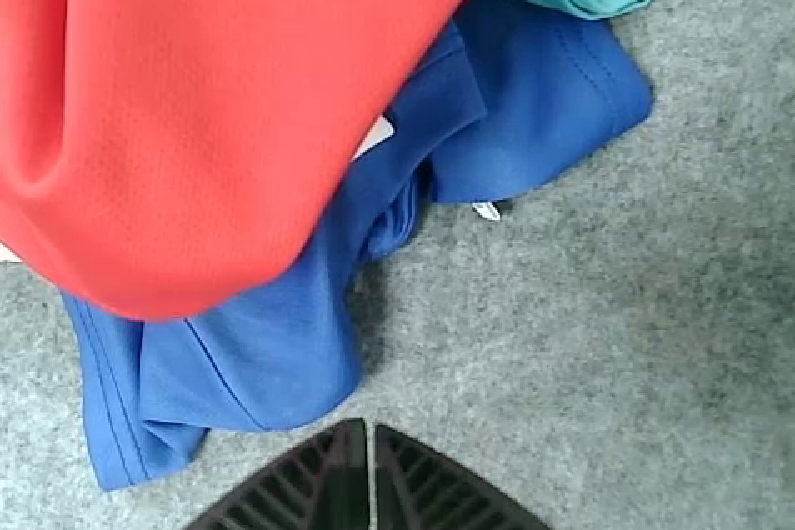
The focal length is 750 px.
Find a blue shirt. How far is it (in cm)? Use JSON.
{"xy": [295, 314], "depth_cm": 22.5}
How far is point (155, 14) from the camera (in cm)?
12.8
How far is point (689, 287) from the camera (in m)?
0.23
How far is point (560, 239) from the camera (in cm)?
24.2
